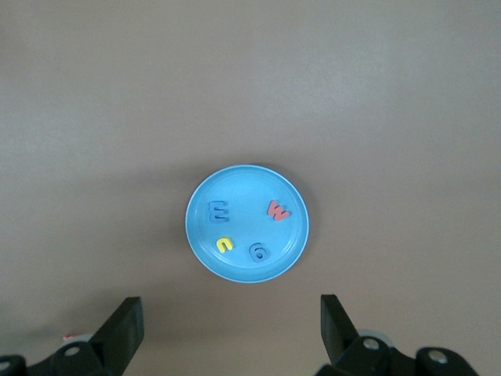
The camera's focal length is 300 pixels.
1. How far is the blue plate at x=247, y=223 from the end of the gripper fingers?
34.0 cm
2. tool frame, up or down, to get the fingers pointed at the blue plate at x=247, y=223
down
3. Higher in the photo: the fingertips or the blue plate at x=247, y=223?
the blue plate at x=247, y=223
